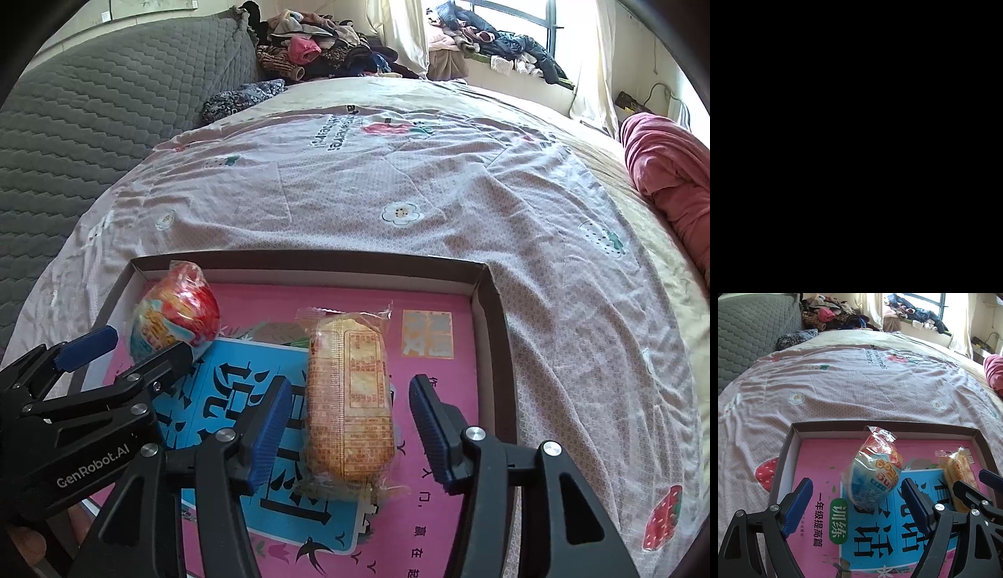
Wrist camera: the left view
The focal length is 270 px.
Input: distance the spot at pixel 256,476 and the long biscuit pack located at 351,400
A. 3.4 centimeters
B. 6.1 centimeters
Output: B
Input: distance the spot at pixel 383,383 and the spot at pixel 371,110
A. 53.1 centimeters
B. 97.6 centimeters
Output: A
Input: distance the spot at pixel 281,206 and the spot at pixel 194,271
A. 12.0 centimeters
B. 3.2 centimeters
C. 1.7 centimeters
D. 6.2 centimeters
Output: A
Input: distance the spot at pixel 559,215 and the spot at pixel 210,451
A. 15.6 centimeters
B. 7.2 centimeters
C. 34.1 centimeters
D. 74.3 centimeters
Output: C
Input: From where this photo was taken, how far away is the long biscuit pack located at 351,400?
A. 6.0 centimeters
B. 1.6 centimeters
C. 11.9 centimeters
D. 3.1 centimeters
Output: C
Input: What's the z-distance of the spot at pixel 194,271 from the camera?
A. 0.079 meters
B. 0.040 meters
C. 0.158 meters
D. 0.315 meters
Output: C
